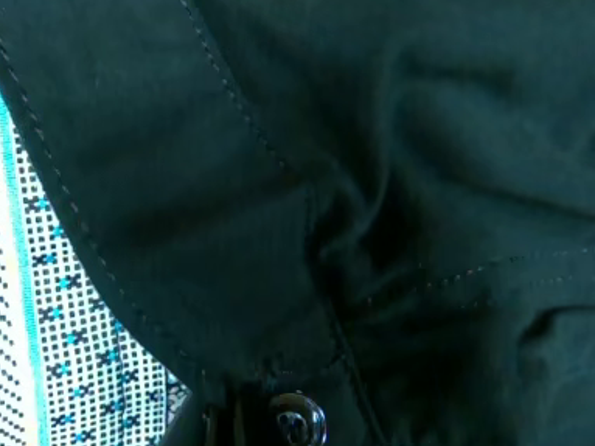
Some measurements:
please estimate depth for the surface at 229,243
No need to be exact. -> around 11cm
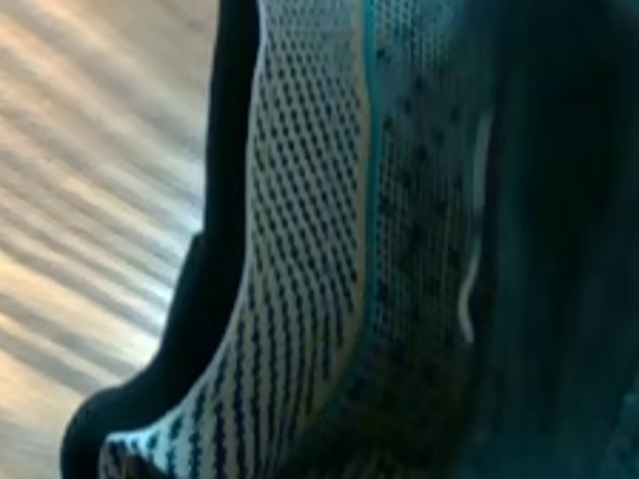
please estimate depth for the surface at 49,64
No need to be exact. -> around 15cm
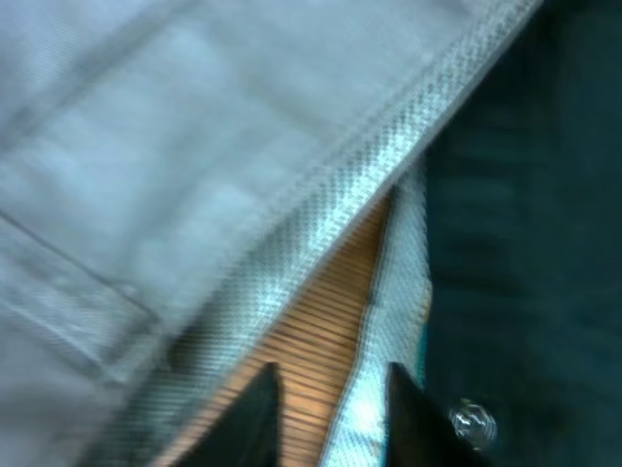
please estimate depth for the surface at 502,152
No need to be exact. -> around 15cm
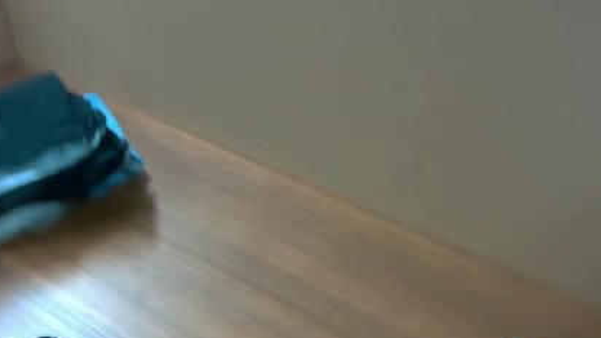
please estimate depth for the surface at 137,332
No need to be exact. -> around 53cm
